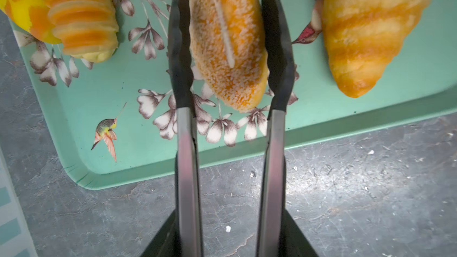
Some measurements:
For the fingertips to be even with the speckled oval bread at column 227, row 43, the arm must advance 62 mm.
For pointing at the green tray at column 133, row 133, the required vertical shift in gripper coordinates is down.
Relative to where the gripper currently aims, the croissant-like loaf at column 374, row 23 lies 100 mm right and 85 mm up.
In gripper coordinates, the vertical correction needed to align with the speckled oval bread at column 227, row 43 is 75 mm up.
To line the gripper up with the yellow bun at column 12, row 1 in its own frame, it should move 219 mm left and 103 mm up.
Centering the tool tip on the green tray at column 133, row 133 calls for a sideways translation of 114 mm left.
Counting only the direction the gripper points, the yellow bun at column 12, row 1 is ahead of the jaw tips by 157 mm.
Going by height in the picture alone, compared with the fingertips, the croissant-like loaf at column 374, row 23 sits higher.
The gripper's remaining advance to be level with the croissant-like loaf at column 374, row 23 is 75 mm.
